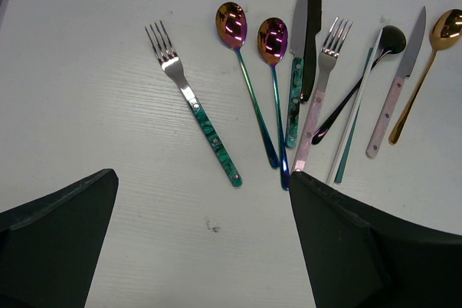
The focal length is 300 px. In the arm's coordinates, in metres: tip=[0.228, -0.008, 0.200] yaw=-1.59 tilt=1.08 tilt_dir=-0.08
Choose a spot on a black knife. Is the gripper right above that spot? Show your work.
Black knife: at (310, 23)
Where the gripper would land: (189, 190)
Gap right in the picture ≈ 0.152 m
Gap up in the picture ≈ 0.213 m
Picture right, in the arm's axes = (cos(yaw), sin(yaw)) = (cos(-1.59), sin(-1.59)) = (-0.019, -1.000)
Picture up, in the arm's axes = (-sin(yaw), cos(yaw)) = (1.000, -0.019)
Move = gap right × picture right + gap up × picture up = 0.152 × (-0.019, -1.000) + 0.213 × (1.000, -0.019) = (0.210, -0.156) m
New position = tip + move = (0.228, -0.008) + (0.210, -0.156) = (0.438, -0.164) m
Distance to move = √(0.210² + (-0.156)²) = 0.262 m
Lined up (within 0.02 m)? 0.262 ≥ 0.02, so no
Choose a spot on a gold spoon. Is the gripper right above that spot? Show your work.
Gold spoon: at (447, 27)
Where the gripper would land: (189, 190)
Gap right in the picture ≈ 0.332 m
Gap up in the picture ≈ 0.212 m
Picture right, in the arm's axes = (cos(yaw), sin(yaw)) = (cos(-1.59), sin(-1.59)) = (-0.019, -1.000)
Picture up, in the arm's axes = (-sin(yaw), cos(yaw)) = (1.000, -0.019)
Move = gap right × picture right + gap up × picture up = 0.332 × (-0.019, -1.000) + 0.212 × (1.000, -0.019) = (0.206, -0.336) m
New position = tip + move = (0.228, -0.008) + (0.206, -0.336) = (0.434, -0.344) m
Distance to move = √(0.206² + (-0.336)²) = 0.394 m
Lined up (within 0.02 m)? 0.394 ≥ 0.02, so no
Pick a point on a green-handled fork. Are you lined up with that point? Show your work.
Green-handled fork: at (194, 107)
Where the gripper would land: (189, 190)
Gap right in the picture ≈ 0.004 m
Gap up in the picture ≈ 0.094 m
Picture right, in the arm's axes = (cos(yaw), sin(yaw)) = (cos(-1.59), sin(-1.59)) = (-0.019, -1.000)
Picture up, in the arm's axes = (-sin(yaw), cos(yaw)) = (1.000, -0.019)
Move = gap right × picture right + gap up × picture up = 0.004 × (-0.019, -1.000) + 0.094 × (1.000, -0.019) = (0.094, -0.006) m
New position = tip + move = (0.228, -0.008) + (0.094, -0.006) = (0.322, -0.014) m
Distance to move = √(0.094² + (-0.006)²) = 0.094 m
Lined up (within 0.02 m)? 0.094 ≥ 0.02, so no
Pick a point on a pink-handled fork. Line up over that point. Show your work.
Pink-handled fork: at (324, 69)
Where the gripper would land: (189, 190)
Gap right in the picture ≈ 0.167 m
Gap up in the picture ≈ 0.152 m
Picture right, in the arm's axes = (cos(yaw), sin(yaw)) = (cos(-1.59), sin(-1.59)) = (-0.019, -1.000)
Picture up, in the arm's axes = (-sin(yaw), cos(yaw)) = (1.000, -0.019)
Move = gap right × picture right + gap up × picture up = 0.167 × (-0.019, -1.000) + 0.152 × (1.000, -0.019) = (0.149, -0.170) m
New position = tip + move = (0.228, -0.008) + (0.149, -0.170) = (0.377, -0.178) m
Distance to move = √(0.149² + (-0.170)²) = 0.226 m
Lined up to begin with (within 0.02 m)? 0.226 ≥ 0.02, so no
